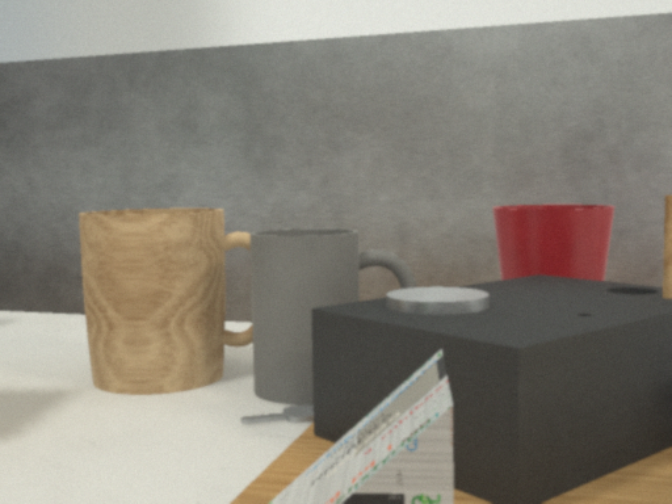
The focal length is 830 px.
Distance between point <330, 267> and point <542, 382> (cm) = 17.6
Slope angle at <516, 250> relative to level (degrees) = 83
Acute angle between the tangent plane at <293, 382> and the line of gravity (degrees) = 0
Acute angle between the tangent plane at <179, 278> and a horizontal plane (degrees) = 89
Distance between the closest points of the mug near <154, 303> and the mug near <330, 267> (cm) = 0.5
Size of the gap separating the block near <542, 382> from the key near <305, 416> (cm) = 1.8
